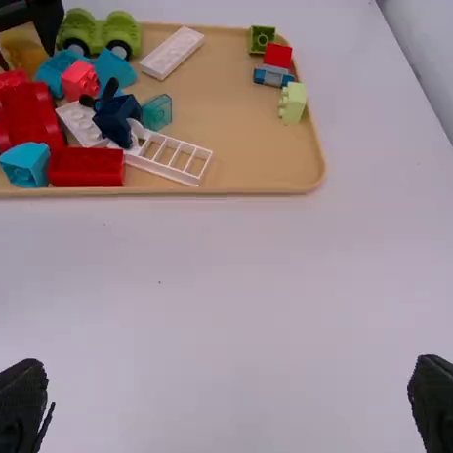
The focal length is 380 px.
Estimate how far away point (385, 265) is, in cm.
35.8
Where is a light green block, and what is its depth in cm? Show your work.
Pixel: (293, 98)
Edges: (291, 122), (294, 82)
Span in the image = sqrt((294 - 291)^2 + (122 - 82)^2) = 40 px
Real span ≈ 4.4 cm
Depth = focal length * real span / span in the image = 380 * 4.4 / 40 = 41.8 cm
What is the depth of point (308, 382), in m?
0.29
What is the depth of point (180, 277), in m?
0.33
